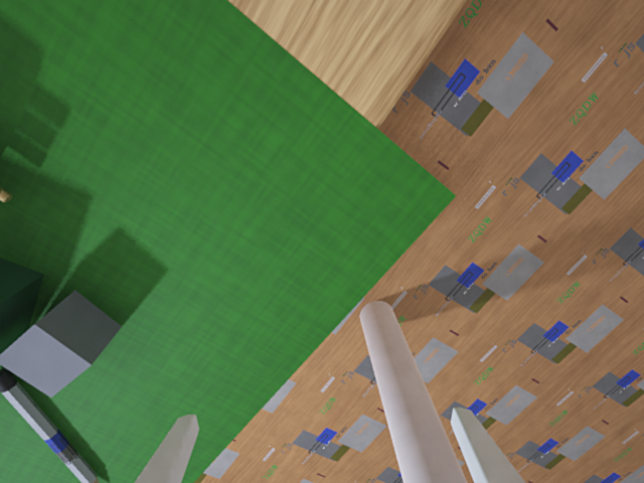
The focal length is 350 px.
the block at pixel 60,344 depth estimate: 16.7 cm
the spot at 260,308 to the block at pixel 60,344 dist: 9.5 cm
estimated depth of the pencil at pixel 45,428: 21.8 cm
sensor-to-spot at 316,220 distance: 18.4 cm
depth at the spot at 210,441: 23.8 cm
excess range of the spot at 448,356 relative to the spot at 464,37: 30.1 cm
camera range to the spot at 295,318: 20.5 cm
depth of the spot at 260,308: 20.2 cm
